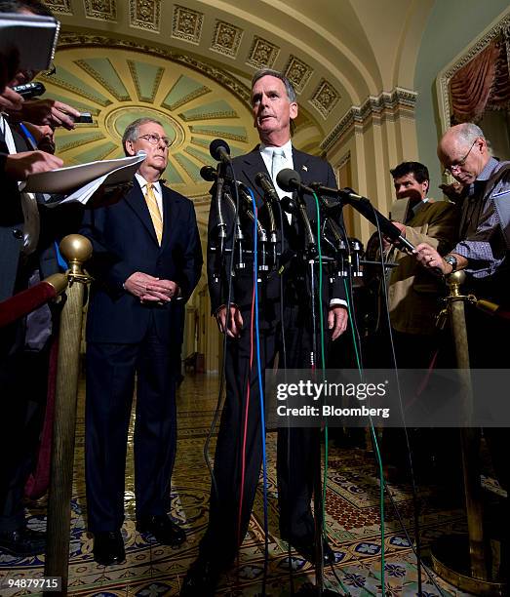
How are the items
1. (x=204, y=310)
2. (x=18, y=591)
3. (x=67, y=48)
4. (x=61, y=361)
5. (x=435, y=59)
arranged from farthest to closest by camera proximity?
(x=204, y=310)
(x=67, y=48)
(x=435, y=59)
(x=18, y=591)
(x=61, y=361)

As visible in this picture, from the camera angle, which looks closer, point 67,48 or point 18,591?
point 18,591

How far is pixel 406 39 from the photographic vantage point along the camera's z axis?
17.0ft

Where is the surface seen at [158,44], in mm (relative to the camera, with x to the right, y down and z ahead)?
(-1562, -4110, 6176)

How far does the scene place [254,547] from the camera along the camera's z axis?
4.66 feet

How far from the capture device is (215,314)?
52.2 inches

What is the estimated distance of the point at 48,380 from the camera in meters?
1.64

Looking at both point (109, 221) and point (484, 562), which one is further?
point (109, 221)

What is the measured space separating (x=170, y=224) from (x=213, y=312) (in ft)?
1.85

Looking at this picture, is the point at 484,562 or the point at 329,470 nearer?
the point at 484,562

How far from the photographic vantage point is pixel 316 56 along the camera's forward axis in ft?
19.3

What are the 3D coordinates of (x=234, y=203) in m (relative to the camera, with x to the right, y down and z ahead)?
(-0.06, -0.30, 1.20)

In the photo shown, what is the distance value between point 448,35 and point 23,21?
6.00 metres

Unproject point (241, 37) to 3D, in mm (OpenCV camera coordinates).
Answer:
(-210, -4020, 5883)

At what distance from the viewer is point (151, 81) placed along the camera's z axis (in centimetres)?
738

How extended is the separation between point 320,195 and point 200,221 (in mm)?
10766

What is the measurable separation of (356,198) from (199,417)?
12.3 ft

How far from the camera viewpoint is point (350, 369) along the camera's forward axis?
9.66ft

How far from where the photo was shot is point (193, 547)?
1.41 m

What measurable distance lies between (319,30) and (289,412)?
617cm

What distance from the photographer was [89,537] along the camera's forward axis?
1.52m

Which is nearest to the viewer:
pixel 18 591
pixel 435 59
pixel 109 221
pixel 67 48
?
pixel 18 591

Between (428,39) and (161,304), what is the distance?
586 cm
